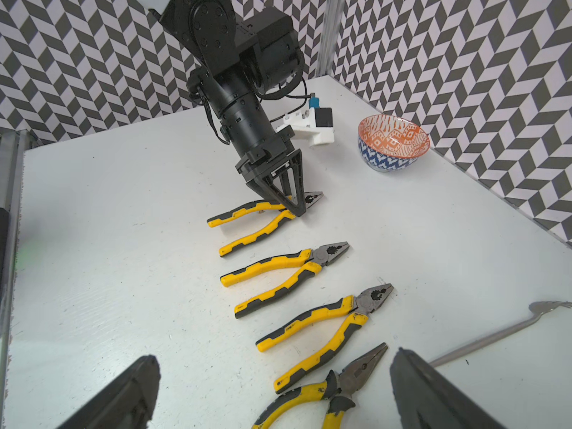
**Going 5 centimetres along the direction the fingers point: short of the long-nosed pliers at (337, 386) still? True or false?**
True

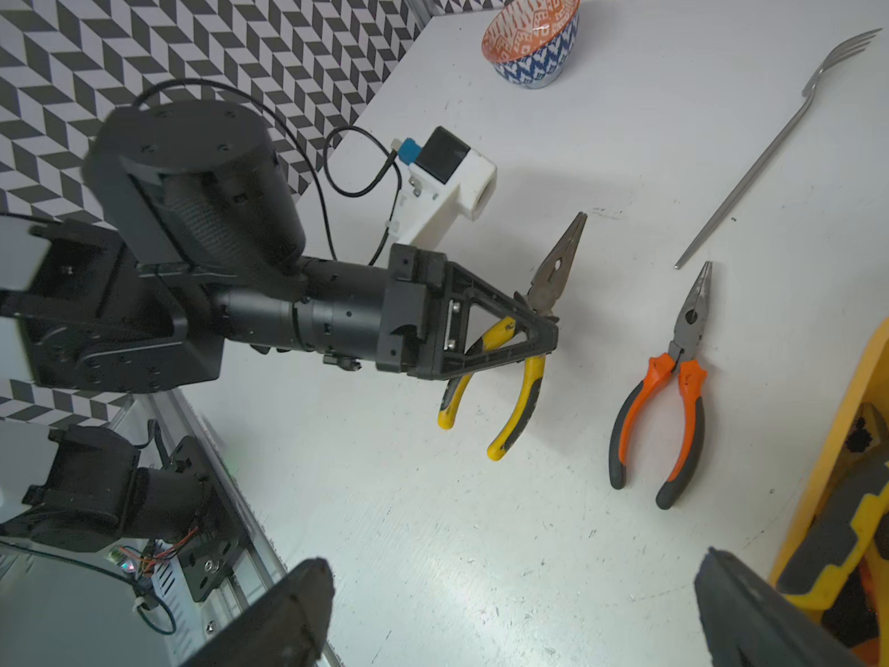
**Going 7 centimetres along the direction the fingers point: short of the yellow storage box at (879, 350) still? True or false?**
True

